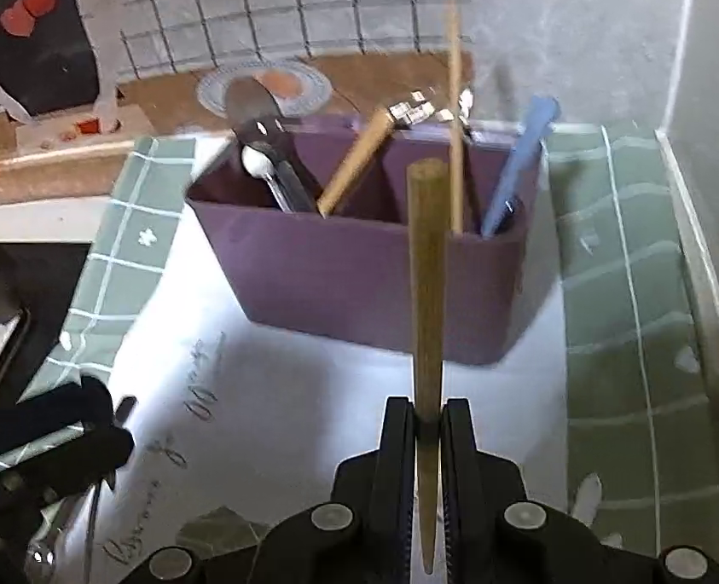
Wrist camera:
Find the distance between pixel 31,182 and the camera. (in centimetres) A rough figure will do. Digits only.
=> 51
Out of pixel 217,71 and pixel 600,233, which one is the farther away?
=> pixel 217,71
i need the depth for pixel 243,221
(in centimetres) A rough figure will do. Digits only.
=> 27
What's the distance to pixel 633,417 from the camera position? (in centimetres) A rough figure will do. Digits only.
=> 25
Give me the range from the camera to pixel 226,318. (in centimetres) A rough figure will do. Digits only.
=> 36
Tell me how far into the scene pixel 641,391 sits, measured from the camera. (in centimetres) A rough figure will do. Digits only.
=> 25
